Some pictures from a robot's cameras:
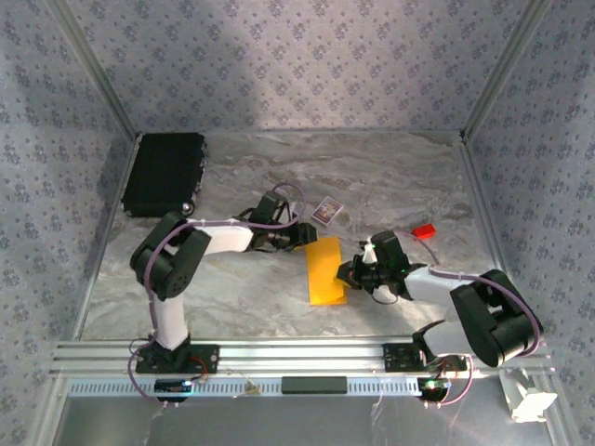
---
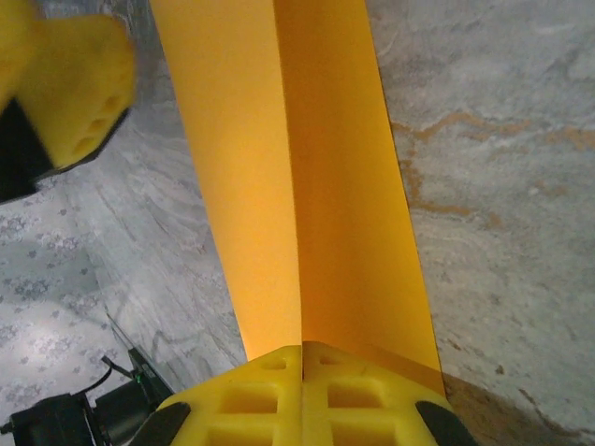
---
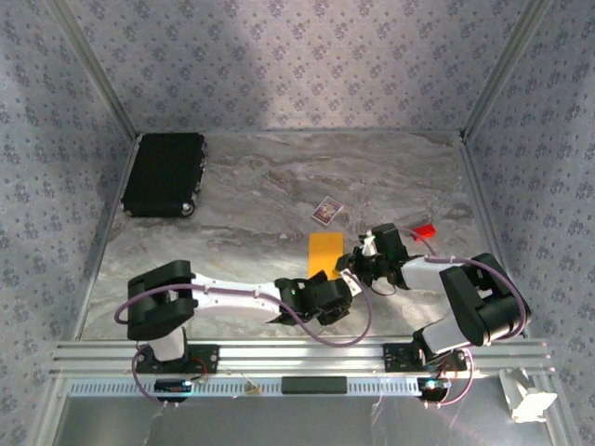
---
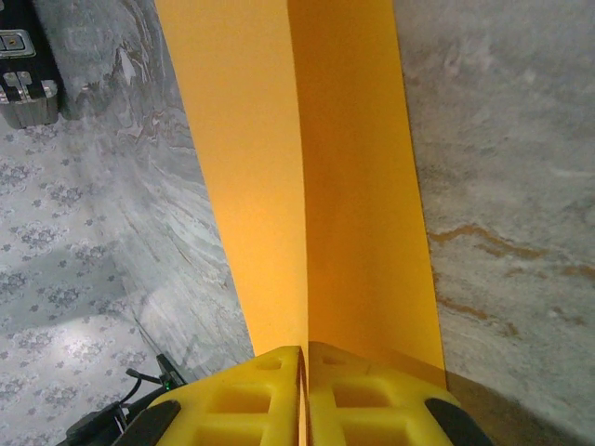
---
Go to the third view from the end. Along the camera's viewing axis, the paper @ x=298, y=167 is 92 mm out.
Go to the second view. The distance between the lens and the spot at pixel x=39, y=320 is 631 mm.
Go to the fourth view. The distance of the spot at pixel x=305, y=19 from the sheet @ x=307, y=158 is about 27 mm.
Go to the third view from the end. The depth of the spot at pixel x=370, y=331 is 89 mm.
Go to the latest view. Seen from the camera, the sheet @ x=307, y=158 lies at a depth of 81 mm.
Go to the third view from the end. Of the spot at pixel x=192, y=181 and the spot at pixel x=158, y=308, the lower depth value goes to the spot at pixel x=192, y=181.
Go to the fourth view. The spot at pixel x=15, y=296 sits 609 mm from the camera.
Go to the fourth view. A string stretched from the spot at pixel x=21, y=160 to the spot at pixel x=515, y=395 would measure 751 mm.
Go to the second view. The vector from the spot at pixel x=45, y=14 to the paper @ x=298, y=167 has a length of 352 mm.
